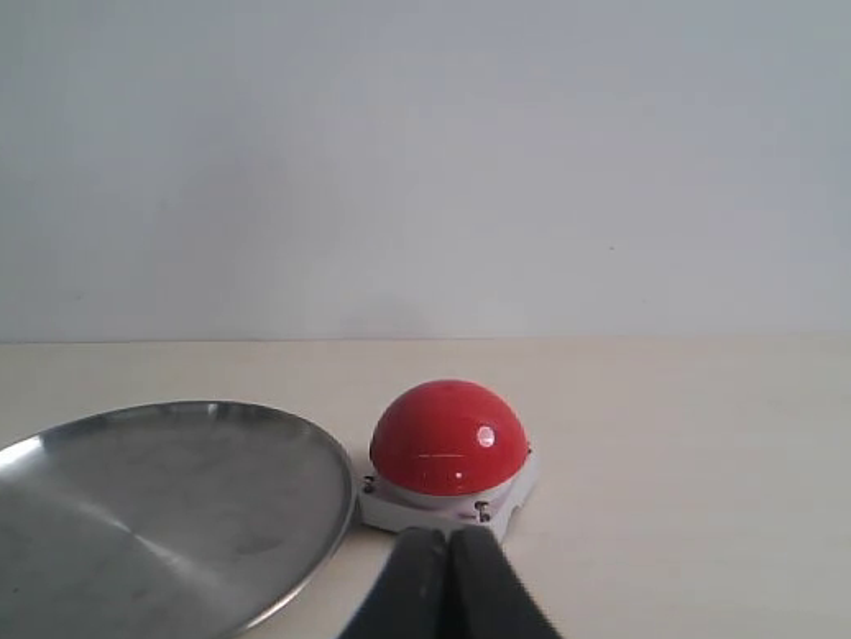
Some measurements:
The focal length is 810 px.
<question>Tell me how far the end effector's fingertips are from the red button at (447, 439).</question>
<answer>Looks like 13.0 in.</answer>
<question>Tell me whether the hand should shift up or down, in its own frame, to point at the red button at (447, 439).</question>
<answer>You'd move down.</answer>
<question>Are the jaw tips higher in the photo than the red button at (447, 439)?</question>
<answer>No.</answer>
